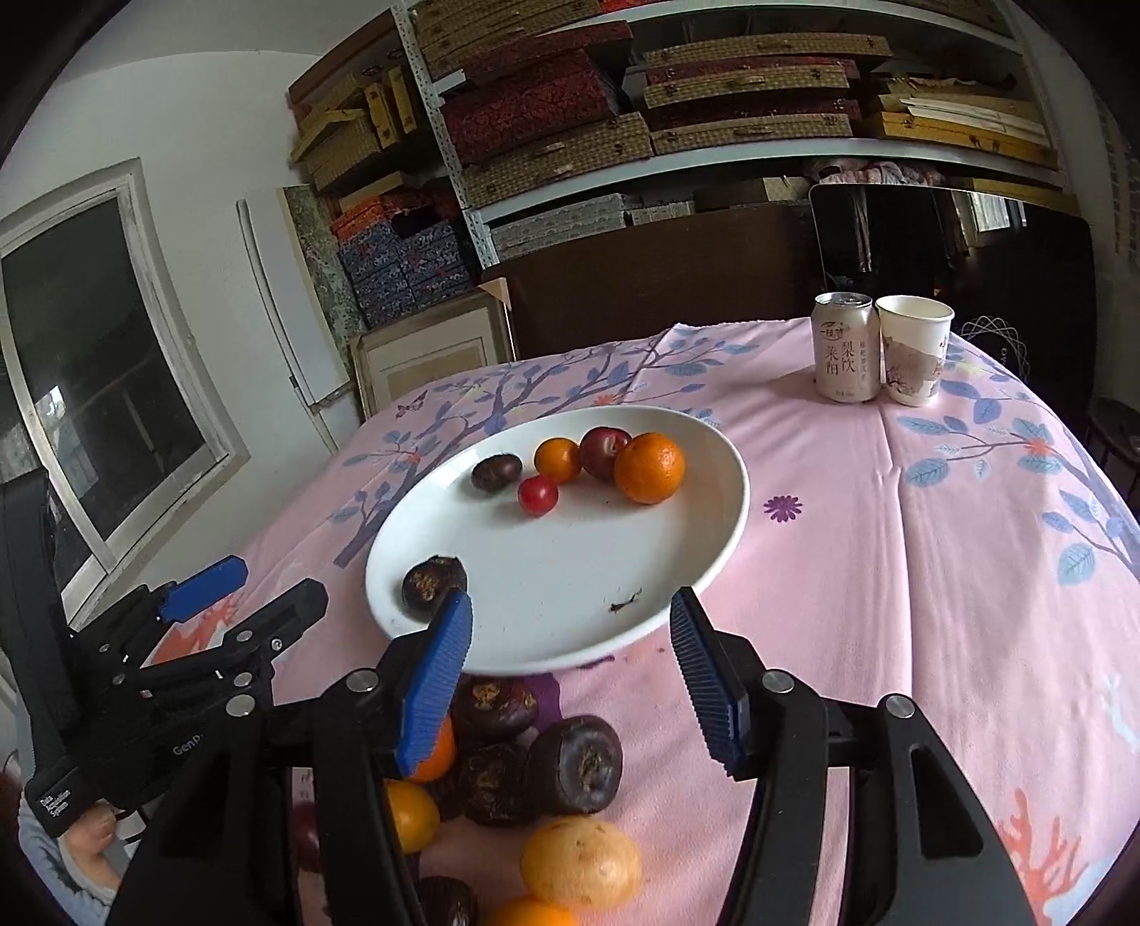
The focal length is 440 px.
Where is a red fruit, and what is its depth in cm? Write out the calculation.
Location: (599, 445)
Edge pixels: (590, 474), (611, 427)
Size in pixels = √((611 - 590)² + (474 - 427)²) = 51 px
Real size ≈ 3.6 cm
Distance = focal length · real size / size in pixels = 440 · 3.6 / 51 = 31.1 cm
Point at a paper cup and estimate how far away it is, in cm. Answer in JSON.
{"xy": [912, 323], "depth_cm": 24.5}
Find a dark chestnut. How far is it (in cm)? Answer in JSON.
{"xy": [576, 757], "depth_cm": 13.9}
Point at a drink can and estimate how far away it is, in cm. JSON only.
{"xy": [845, 323], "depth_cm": 28.8}
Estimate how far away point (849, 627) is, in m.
0.17
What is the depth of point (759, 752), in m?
0.06
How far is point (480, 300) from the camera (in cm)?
116.7
